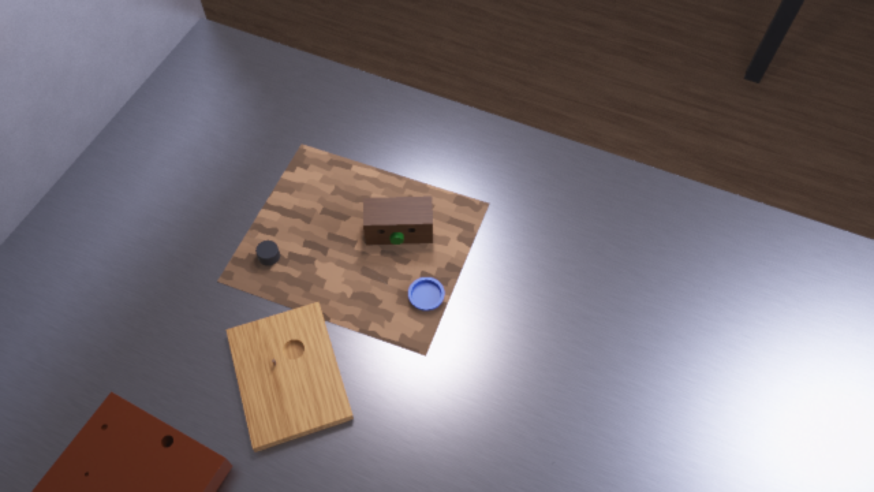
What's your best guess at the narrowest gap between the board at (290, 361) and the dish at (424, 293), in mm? 126
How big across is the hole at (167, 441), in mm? 16
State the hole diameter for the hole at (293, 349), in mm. 30
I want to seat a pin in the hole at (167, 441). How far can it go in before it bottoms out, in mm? 21
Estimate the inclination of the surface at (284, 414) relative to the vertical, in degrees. 90
